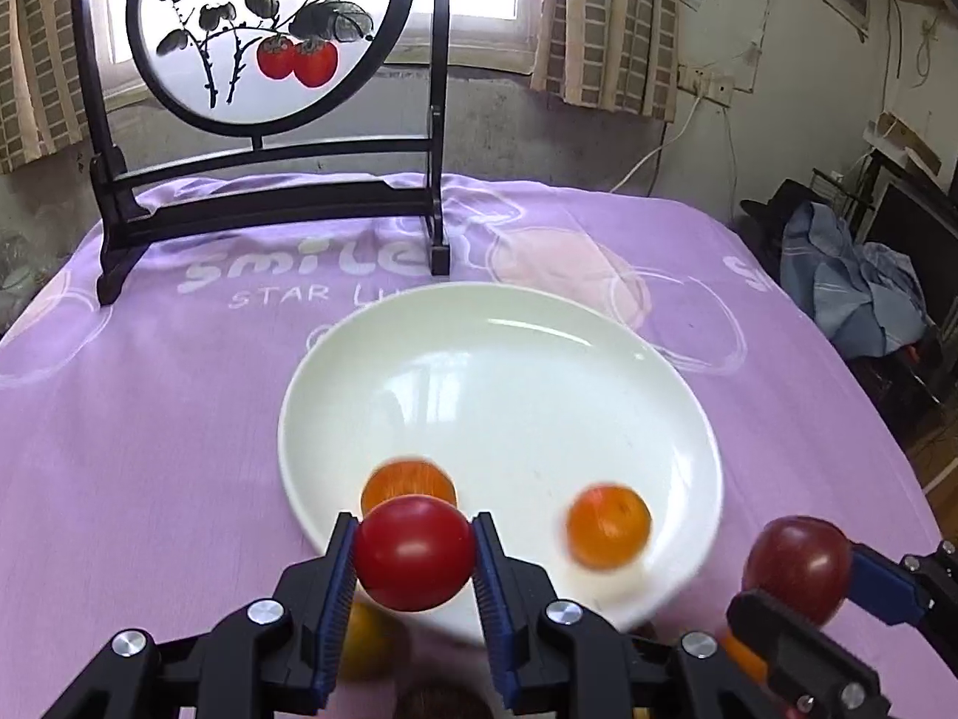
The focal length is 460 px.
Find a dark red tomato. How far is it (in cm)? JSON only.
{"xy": [412, 547], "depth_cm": 10.2}
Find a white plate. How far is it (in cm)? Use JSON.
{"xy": [523, 393], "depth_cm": 29.2}
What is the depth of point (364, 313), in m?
0.300
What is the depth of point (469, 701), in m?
0.157
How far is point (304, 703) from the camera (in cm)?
6.4
